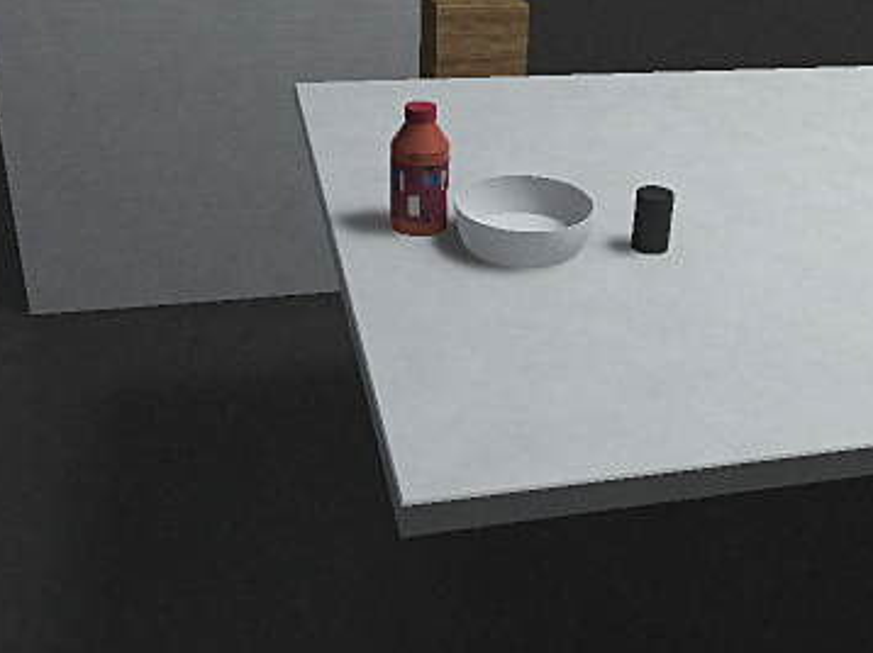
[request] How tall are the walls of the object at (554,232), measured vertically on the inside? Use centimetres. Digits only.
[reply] 4
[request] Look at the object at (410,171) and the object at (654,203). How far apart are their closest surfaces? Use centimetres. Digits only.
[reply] 18
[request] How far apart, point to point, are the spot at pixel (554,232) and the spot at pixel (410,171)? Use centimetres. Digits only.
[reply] 15
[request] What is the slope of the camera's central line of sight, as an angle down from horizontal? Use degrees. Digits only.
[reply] 31
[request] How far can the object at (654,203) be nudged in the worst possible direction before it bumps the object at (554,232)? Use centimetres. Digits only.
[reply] 4
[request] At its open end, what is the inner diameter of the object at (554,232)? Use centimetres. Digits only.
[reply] 13
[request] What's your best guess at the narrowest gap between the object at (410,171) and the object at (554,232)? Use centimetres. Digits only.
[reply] 1
